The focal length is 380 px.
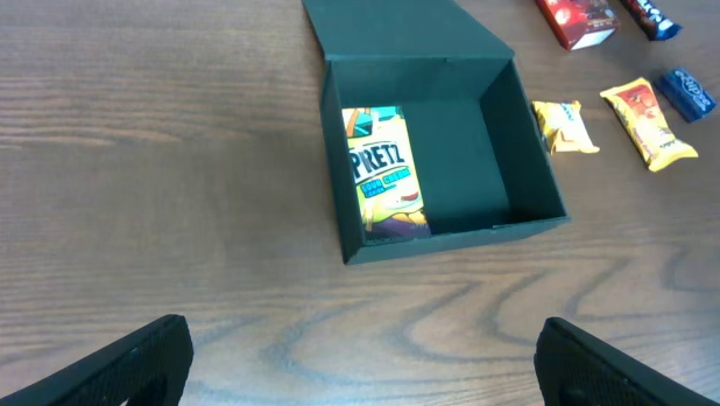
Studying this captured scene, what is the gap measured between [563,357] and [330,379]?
0.29 metres

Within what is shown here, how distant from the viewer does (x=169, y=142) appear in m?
0.38

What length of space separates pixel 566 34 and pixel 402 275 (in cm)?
40.4

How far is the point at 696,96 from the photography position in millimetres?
509

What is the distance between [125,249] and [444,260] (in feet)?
1.00

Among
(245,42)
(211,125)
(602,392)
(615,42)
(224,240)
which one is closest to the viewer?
(602,392)

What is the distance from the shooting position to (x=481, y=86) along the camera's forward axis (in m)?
0.44

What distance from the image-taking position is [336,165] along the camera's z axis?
376 millimetres

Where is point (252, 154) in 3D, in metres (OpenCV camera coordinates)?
(-0.111, -0.050, 0.390)

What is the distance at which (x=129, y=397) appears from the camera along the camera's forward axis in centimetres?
7.3

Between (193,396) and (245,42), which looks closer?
(193,396)

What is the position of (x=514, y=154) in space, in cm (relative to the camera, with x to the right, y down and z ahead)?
(16.8, -5.3, 41.0)

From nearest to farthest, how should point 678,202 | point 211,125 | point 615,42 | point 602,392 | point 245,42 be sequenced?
point 602,392 → point 211,125 → point 245,42 → point 678,202 → point 615,42

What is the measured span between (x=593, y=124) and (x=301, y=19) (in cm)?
39.7

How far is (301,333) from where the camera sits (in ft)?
1.12

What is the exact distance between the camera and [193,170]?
0.37 meters

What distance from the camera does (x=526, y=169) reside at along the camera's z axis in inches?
15.50

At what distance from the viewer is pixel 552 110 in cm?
45.3

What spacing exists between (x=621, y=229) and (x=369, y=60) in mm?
354

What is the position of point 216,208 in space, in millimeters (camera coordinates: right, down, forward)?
(-139, 5, 365)

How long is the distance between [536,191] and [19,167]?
494 mm

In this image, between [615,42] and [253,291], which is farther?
[615,42]

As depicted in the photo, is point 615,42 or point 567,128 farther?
point 615,42
